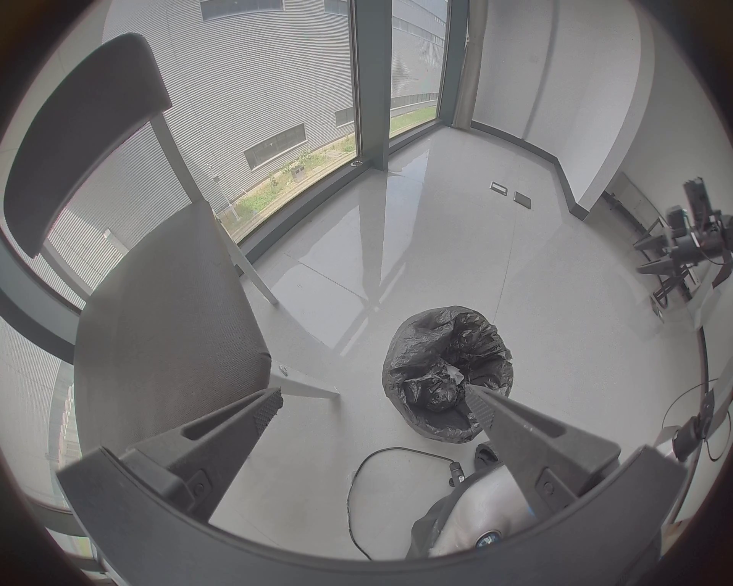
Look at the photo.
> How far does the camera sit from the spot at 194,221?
Roughly 231 millimetres
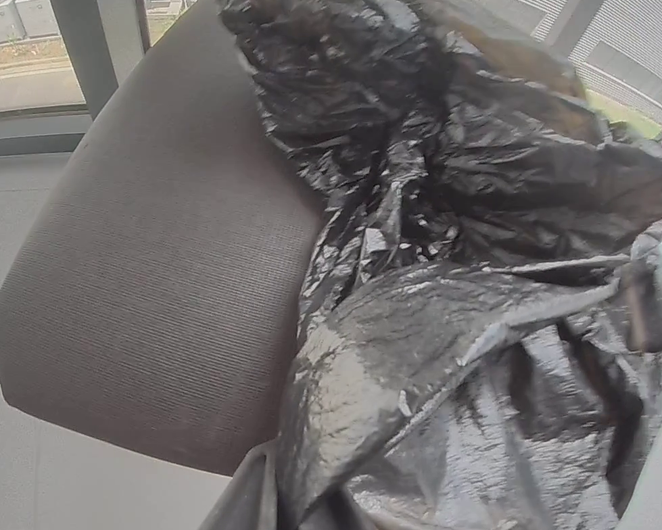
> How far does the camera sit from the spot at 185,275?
Roughly 142 millimetres
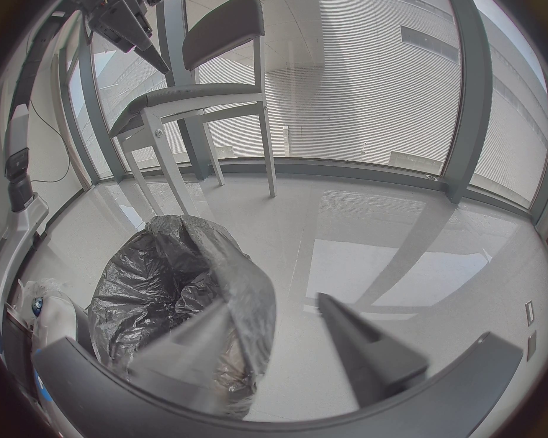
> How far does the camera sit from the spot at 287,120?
Roughly 709 millimetres
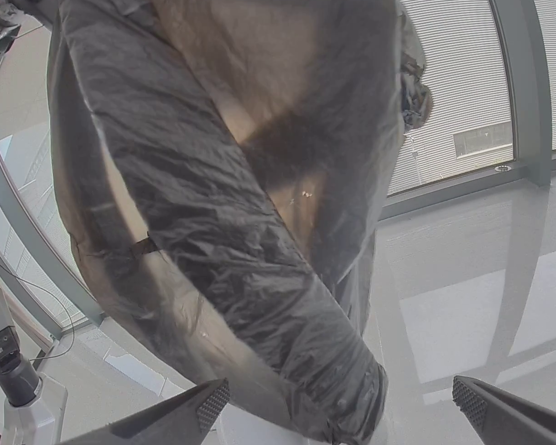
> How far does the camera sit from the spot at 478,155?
Roughly 749 millimetres
